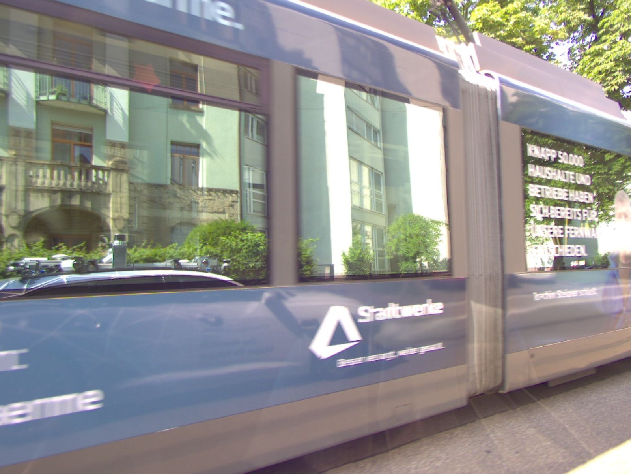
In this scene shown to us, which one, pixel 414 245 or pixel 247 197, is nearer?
pixel 414 245

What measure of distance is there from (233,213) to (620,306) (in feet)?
15.1

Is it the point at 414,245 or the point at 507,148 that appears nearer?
the point at 414,245

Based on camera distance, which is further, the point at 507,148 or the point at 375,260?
the point at 507,148

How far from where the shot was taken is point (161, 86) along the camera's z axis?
1.90 metres

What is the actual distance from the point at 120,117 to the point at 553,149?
13.9 feet

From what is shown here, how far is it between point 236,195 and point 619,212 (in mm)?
4484

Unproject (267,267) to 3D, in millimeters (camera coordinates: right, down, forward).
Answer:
(-552, 337, 4439)

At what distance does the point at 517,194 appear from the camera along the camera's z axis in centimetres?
355

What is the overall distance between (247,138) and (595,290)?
411cm

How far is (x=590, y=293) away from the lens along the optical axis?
13.8ft

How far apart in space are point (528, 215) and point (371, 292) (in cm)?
191

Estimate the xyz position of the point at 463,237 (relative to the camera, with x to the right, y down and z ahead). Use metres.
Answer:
(1.16, 0.00, 3.11)

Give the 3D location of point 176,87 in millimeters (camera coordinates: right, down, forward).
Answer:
(-711, -731, 1959)

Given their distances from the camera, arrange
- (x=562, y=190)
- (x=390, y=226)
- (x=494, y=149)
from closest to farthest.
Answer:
(x=390, y=226) → (x=494, y=149) → (x=562, y=190)

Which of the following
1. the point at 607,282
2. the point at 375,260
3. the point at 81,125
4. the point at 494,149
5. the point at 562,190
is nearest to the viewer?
the point at 375,260

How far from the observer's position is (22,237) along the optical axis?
1.64 metres

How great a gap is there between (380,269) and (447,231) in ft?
2.59

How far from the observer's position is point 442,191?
10.5 feet

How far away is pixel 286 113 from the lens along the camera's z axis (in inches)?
90.6

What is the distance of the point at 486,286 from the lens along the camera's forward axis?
329 centimetres

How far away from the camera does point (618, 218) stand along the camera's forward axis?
464 cm

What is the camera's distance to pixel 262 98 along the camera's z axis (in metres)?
2.14
